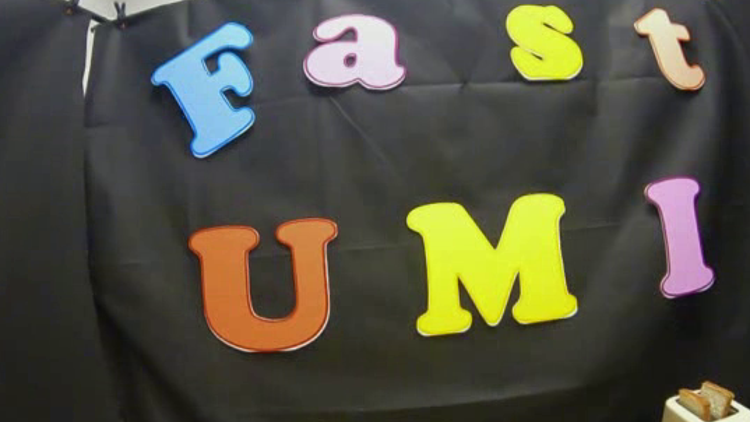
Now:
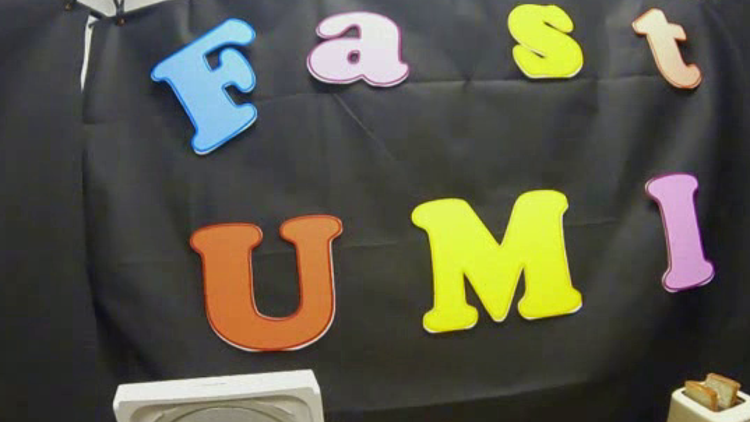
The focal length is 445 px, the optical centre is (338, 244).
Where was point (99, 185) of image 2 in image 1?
[101, 188]
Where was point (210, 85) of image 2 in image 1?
[208, 89]
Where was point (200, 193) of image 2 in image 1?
[198, 196]
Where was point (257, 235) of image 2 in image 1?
[254, 238]
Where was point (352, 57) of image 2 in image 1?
[349, 61]
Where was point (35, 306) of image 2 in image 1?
[38, 307]
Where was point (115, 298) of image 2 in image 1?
[116, 299]
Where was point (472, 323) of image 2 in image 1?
[466, 327]
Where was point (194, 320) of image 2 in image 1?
[193, 322]
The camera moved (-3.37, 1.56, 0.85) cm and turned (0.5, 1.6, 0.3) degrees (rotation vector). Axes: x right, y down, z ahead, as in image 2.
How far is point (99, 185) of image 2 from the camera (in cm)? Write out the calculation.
Match in image 1: (101, 188)
Lens distortion: too large to triangulate
Depth: about 89.0 cm
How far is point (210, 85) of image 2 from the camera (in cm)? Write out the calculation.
Match in image 1: (208, 89)
Lens distortion: too large to triangulate
Depth: about 91.0 cm
